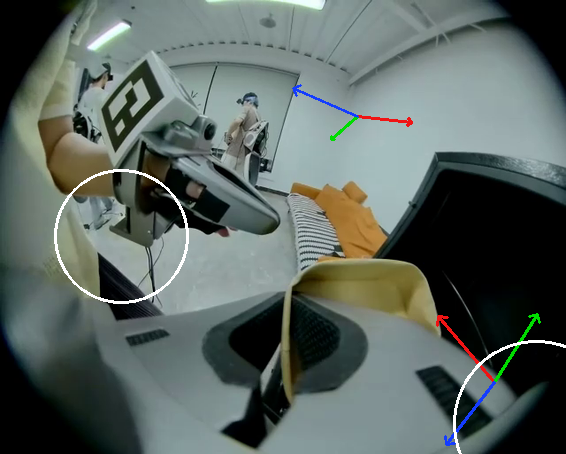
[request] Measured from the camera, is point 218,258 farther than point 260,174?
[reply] no
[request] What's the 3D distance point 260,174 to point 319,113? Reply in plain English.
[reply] Point 260,174 and point 319,113 are 1.69 metres apart.
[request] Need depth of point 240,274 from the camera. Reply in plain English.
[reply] Looking through the camera, point 240,274 is about 1.00 metres away.
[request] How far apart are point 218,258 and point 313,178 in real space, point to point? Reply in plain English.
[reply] The estimated distance from point 313,178 to point 218,258 is 2.35 metres.
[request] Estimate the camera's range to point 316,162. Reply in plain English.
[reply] Relative to the camera, point 316,162 sits at a depth of 2.53 metres.
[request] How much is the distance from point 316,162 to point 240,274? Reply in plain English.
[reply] The actual distance between point 316,162 and point 240,274 is close to 2.46 metres.
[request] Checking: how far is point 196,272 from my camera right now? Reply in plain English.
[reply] From the lens, point 196,272 is about 0.87 metres away.
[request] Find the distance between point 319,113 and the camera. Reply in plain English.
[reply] The camera sees point 319,113 at a depth of 2.08 metres.
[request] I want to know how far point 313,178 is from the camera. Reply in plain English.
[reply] From where the picture was taken, point 313,178 is about 2.69 metres away.
